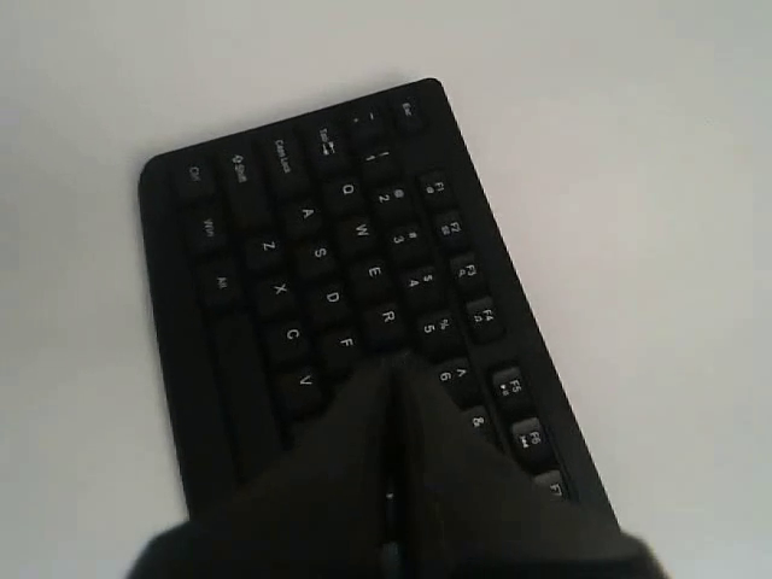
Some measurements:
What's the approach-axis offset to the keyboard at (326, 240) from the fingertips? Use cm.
12.9 cm.

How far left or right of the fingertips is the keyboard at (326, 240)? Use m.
Left 0.024 m.

